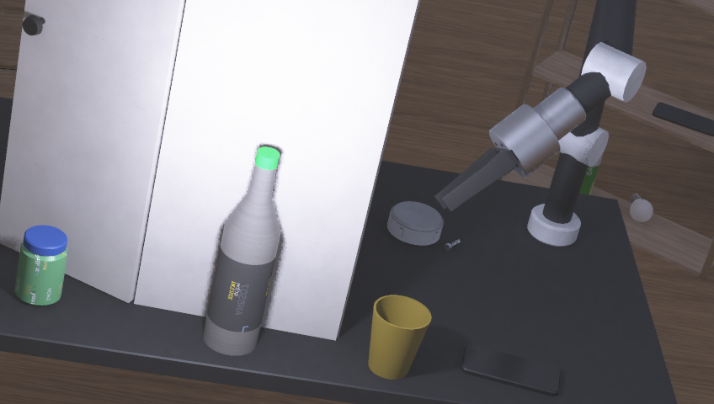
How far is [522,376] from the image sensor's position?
2.595 meters

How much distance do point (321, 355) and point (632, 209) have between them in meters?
2.011

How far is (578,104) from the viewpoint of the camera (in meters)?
2.526

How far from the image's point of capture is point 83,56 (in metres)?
2.430

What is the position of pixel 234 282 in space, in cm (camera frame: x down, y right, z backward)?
(10.7, -16.4, -245.1)

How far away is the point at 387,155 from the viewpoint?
4.491m

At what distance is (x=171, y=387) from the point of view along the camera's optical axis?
3.513 m

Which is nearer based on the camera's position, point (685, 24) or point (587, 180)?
point (587, 180)

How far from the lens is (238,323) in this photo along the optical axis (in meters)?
2.483

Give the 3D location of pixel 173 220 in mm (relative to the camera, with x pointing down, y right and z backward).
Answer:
(26, -249, -2499)

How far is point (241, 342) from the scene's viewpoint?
2502 millimetres

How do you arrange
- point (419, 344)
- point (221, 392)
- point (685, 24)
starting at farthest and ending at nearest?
point (685, 24) > point (221, 392) > point (419, 344)

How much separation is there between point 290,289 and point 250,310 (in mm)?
94

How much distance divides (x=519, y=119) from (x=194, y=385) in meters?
1.239

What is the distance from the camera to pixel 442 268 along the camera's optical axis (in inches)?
110.89

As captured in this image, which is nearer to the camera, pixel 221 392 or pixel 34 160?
pixel 34 160

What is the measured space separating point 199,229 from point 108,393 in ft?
3.404
